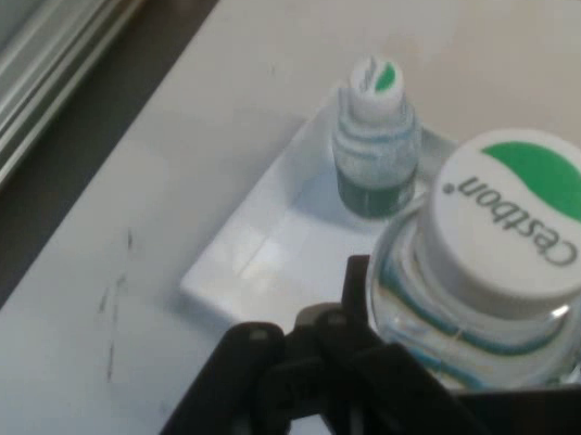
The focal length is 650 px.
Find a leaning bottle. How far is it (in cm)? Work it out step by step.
Pixel: (374, 146)
Edge pixels: (331, 138), (420, 138)
Span in the image = 420 - 331 = 89 px
Physical span: about 6.0 cm
Distance = focal length * physical span / span in the image = 650 * 6.0 / 89 = 43.8 cm
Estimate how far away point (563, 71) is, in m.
0.610
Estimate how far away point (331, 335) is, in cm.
12.8
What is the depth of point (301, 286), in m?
0.532
